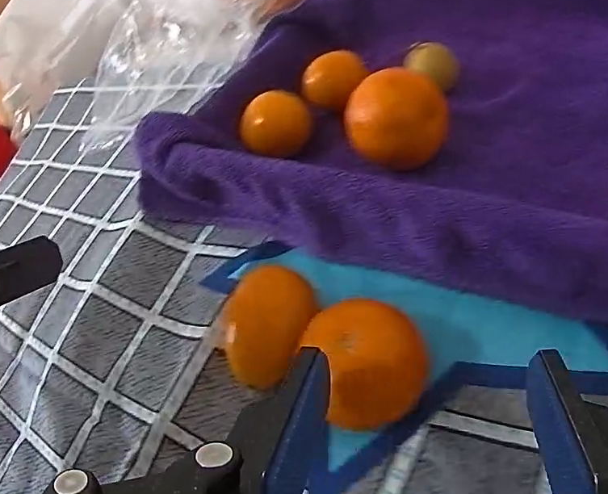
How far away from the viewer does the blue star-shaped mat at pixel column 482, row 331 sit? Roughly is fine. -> That's 15 cm.
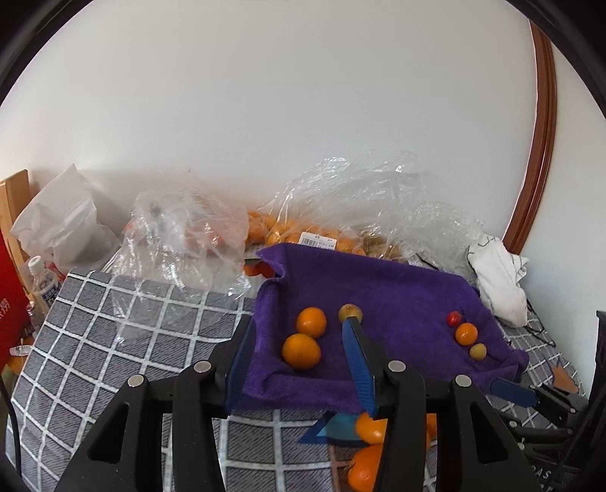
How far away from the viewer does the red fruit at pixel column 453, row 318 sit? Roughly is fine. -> That's 28 cm.
